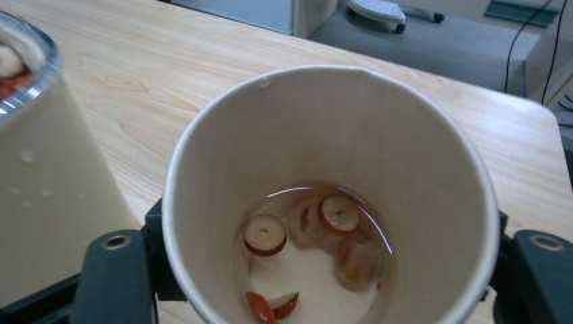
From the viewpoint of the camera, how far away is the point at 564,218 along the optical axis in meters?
0.216

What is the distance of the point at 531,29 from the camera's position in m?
1.063

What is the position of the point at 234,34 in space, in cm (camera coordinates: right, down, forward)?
(-6.8, -17.0, 39.1)

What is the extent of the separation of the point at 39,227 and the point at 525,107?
0.402 m

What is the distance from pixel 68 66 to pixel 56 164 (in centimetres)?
30.3

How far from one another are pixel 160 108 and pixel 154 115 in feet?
0.033

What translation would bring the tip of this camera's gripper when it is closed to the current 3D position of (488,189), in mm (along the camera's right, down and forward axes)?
(39, 0, -44)

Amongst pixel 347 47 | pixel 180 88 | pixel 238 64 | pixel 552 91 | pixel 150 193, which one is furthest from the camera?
pixel 347 47

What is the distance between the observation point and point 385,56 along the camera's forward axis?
1539 millimetres

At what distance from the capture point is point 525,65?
4.948 ft

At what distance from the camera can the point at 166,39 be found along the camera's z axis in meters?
0.375

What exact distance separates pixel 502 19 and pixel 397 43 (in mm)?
591

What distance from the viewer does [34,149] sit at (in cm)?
8.9

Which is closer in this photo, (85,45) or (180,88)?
(180,88)

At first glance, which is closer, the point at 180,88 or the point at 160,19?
the point at 180,88

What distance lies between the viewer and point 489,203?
0.219 ft

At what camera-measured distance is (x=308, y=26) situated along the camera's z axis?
1.620 m

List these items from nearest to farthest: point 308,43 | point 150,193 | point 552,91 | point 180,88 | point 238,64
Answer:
1. point 150,193
2. point 180,88
3. point 238,64
4. point 308,43
5. point 552,91

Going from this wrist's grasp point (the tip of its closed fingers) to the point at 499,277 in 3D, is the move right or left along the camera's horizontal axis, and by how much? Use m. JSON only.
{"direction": "right", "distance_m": 0.041}

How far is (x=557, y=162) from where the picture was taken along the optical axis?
254 millimetres

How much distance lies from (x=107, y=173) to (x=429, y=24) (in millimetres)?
2110

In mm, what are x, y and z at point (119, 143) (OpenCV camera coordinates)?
(-142, -15, 250)

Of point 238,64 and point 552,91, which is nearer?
point 238,64

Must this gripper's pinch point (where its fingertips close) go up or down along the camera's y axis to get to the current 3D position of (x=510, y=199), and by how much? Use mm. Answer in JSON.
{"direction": "down", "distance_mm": 23}

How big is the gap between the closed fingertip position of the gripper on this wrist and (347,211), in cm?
3.6

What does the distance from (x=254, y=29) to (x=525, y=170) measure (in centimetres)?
34.7

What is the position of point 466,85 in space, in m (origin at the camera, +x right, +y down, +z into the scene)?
(0.204, -0.086, 0.329)
